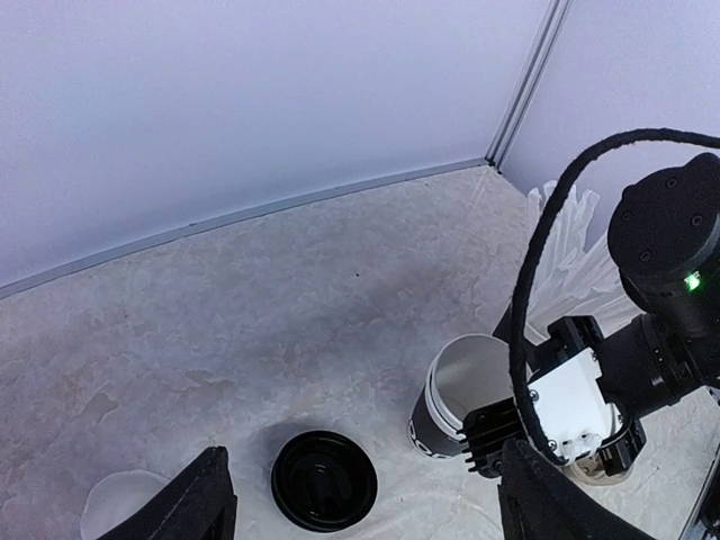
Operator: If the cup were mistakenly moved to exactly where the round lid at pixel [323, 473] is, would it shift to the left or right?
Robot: left
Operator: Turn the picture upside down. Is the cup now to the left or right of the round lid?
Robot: left
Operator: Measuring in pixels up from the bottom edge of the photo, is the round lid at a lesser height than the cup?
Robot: yes
